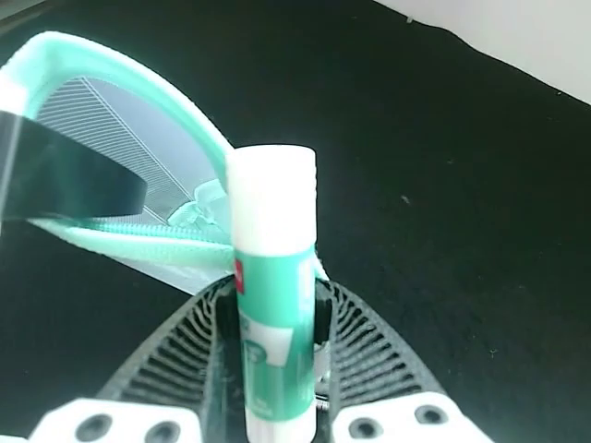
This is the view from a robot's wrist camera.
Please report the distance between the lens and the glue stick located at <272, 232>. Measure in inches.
4.1 in
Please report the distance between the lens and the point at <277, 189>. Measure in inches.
4.0 in
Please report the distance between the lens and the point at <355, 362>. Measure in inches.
3.6 in
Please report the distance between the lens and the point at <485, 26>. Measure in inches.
16.8 in
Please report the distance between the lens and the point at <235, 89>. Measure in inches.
16.1 in
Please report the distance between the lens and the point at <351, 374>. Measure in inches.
3.4 in
